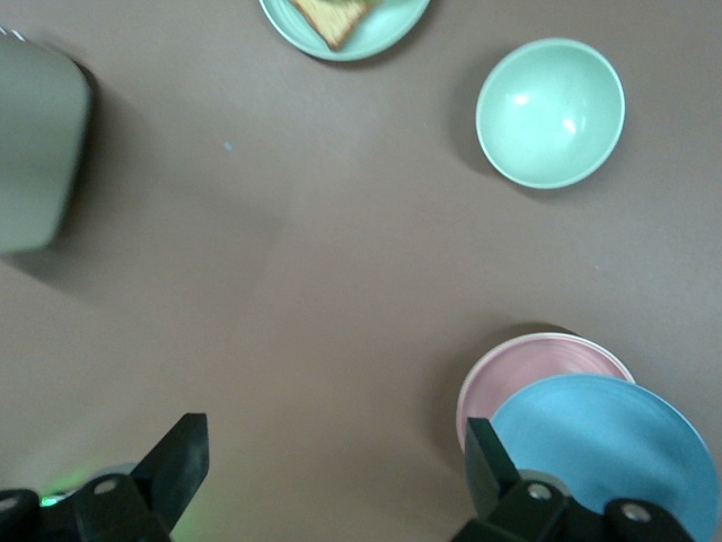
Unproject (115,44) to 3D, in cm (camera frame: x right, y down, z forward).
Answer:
(-29.9, -27.8, 52.1)

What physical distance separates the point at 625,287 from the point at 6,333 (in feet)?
2.673

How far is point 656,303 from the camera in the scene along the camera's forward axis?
18.62 inches

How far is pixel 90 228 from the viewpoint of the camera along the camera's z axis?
0.570 meters

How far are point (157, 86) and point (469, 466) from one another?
1.822ft

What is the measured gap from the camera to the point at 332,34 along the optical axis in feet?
1.507

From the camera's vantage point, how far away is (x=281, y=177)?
51.8 cm

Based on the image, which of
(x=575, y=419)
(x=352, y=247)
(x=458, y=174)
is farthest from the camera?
(x=352, y=247)

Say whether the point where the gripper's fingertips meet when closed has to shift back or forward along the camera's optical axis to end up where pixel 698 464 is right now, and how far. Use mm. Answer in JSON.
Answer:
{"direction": "forward", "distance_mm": 195}

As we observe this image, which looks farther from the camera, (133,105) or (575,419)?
(133,105)

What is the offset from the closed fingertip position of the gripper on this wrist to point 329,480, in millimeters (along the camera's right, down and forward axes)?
(-36, 209, 414)

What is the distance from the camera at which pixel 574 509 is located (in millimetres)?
103

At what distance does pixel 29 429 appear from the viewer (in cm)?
64.4

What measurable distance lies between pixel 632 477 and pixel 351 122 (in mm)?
440

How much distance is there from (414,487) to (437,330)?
212 mm

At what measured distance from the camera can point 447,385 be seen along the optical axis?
1.736 ft

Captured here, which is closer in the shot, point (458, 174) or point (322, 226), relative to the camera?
point (458, 174)

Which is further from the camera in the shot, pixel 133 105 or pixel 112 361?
pixel 112 361

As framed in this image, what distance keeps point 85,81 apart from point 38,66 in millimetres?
60

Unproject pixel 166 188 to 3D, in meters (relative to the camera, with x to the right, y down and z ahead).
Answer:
(-0.247, -0.109, 0.542)

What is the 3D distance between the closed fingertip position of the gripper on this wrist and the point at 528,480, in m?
0.076

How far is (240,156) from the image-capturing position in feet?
1.708

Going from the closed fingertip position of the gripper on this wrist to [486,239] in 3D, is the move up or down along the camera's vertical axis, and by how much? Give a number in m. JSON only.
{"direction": "up", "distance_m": 0.103}

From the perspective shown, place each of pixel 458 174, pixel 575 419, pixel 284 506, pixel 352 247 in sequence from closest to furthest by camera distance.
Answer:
pixel 575 419 < pixel 458 174 < pixel 352 247 < pixel 284 506

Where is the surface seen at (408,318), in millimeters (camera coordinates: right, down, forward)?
(53, 51, 523)

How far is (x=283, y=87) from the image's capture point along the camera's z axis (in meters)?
0.499

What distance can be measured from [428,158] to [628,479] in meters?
0.361
